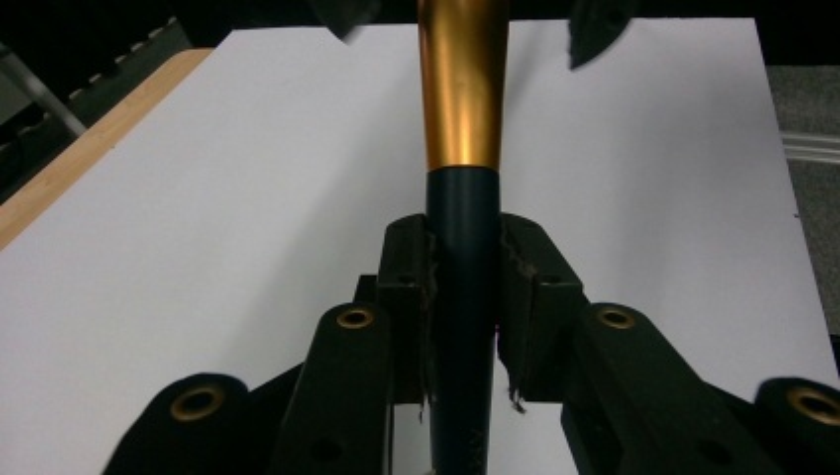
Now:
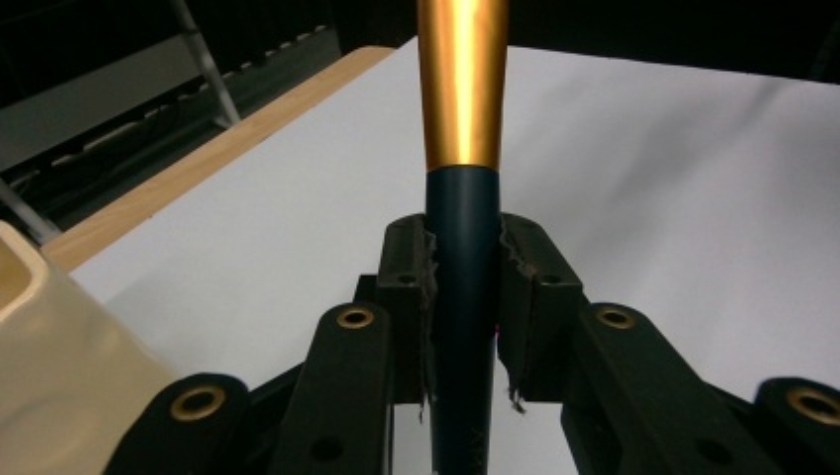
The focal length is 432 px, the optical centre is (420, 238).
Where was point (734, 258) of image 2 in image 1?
[584, 256]
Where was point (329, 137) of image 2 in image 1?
[129, 187]
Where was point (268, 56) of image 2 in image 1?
[118, 63]
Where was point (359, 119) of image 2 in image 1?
[165, 155]
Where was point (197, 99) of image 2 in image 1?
[43, 130]
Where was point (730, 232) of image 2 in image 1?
[578, 223]
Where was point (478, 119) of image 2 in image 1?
moved
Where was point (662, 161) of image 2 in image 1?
[504, 144]
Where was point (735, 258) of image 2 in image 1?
[586, 255]
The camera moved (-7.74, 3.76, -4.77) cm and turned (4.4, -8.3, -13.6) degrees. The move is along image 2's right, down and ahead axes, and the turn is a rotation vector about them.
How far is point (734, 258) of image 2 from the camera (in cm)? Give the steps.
Match in image 1: (584, 256)
Lens distortion: small
Without the rotation = (584, 256) rotated by (-4.4, 8.3, 13.6) degrees = (648, 341)
Parallax in x = 648 − 734 = -86 px
Pixels from centre = 648 − 420 = 228 px
Depth = (focal length × move right − pixels from centre × move ahead) ÷ parallax = (432 × (-7.74) − 228 × (-4.77)) ÷ (-86) = (-3343.68 − (-1087.56)) ÷ (-86) = -2256.12 ÷ (-86) = 26.2 cm
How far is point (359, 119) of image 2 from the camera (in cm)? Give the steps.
Match in image 1: (165, 155)
Lens distortion: small
Without the rotation = (165, 155) rotated by (-4.4, 8.3, 13.6) degrees = (266, 147)
Parallax in x = 266 − 359 = -93 px
Pixels from centre = 266 − 420 = -154 px
Depth = (focal length × move right − pixels from centre × move ahead) ÷ parallax = (432 × (-7.74) − (-154) × (-4.77)) ÷ (-93) = (-3343.68 − 734.58) ÷ (-93) = -4078.26 ÷ (-93) = 43.9 cm
